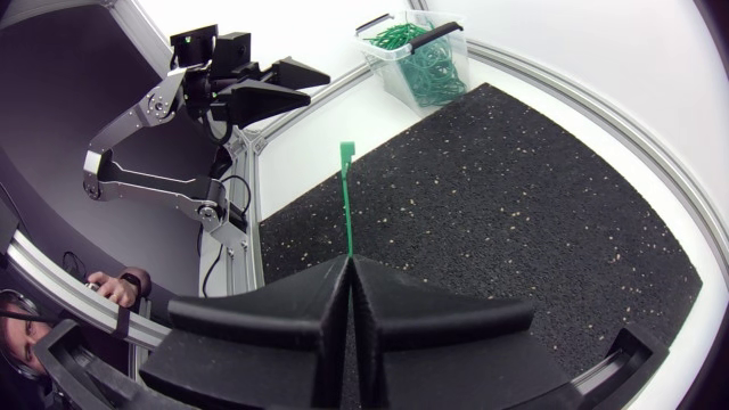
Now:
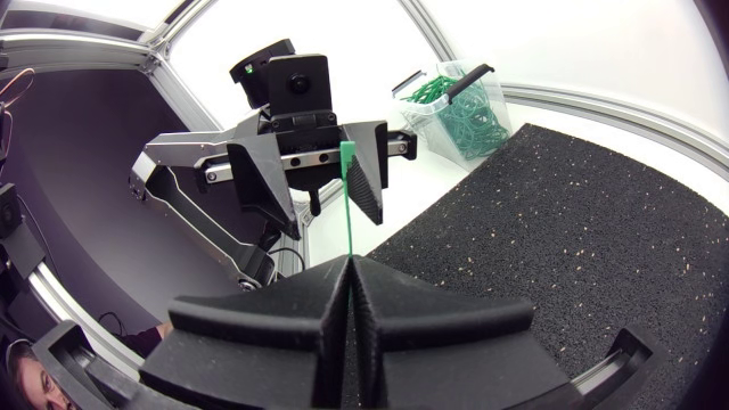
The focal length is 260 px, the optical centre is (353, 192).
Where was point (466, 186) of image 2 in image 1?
[416, 131]
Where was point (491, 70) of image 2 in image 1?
[460, 28]
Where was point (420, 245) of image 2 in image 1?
[367, 182]
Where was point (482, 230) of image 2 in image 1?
[426, 176]
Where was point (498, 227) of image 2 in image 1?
[442, 175]
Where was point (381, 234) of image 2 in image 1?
[330, 167]
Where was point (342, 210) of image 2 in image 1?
[293, 141]
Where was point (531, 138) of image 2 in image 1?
[487, 98]
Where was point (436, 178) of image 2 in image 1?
[389, 118]
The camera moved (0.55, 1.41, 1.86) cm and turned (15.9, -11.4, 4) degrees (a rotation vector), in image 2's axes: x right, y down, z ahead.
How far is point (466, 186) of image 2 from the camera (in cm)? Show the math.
Same point in image 1: (416, 131)
Lens distortion: too large to triangulate
Depth by eye ~ 45.1 cm
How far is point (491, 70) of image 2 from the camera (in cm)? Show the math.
Same point in image 1: (460, 28)
Lens distortion: too large to triangulate
Depth by eye ~ 37.6 cm
